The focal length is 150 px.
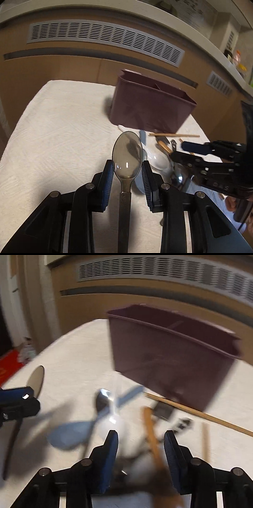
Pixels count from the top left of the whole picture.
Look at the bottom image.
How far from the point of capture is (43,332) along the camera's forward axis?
1.987ft

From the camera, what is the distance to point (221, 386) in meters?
0.15

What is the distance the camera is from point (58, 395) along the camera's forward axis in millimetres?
223

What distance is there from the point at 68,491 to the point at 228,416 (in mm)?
223

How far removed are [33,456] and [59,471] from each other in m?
0.12

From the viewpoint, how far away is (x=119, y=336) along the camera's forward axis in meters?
0.20

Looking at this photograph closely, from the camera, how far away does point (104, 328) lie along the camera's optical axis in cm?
40.3

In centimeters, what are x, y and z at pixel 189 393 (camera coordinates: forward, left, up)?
(18.0, -8.2, -1.5)

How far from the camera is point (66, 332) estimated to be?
672mm

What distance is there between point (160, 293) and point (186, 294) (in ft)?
0.24

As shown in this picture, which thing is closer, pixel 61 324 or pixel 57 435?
pixel 57 435

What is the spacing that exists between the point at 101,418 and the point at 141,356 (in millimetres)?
101

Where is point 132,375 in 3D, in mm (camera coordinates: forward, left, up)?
(235, -10, 10)

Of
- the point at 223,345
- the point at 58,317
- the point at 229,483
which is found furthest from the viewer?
the point at 58,317

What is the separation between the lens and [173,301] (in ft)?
1.09

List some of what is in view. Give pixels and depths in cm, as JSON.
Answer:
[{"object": "wooden spoon", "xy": [159, 463], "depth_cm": 13.6}]

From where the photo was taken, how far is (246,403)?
0.630 ft

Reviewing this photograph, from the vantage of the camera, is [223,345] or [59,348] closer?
[223,345]
